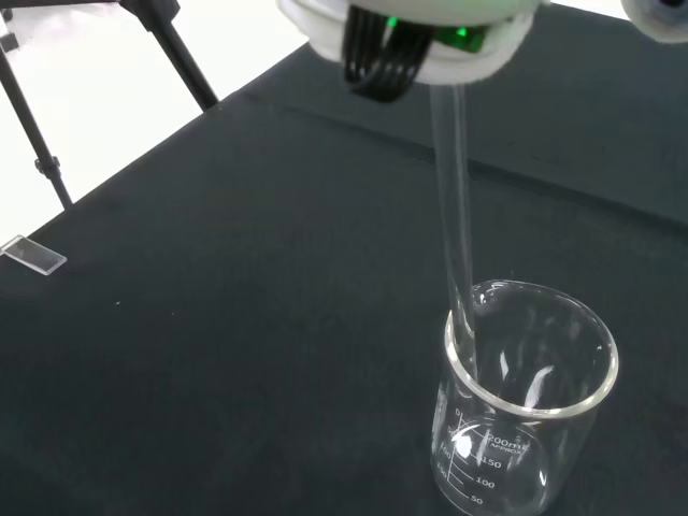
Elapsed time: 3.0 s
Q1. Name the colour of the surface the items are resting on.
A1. Dark grey, nearly black

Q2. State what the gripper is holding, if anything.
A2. A clear rod

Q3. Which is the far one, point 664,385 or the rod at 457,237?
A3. The rod at 457,237

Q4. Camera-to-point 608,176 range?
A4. ~50.3 centimetres

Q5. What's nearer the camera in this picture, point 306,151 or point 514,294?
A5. Point 514,294

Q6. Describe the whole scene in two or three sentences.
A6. A white gripper at the top of the view has a clear rod reaching down into a transparent beaker with white volume markings. The beaker stands on a dark surface, with a small clear rectangular piece near the left edge. Black stand or tripod legs are visible against a bright background at the upper left.

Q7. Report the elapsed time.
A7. 3.0 s

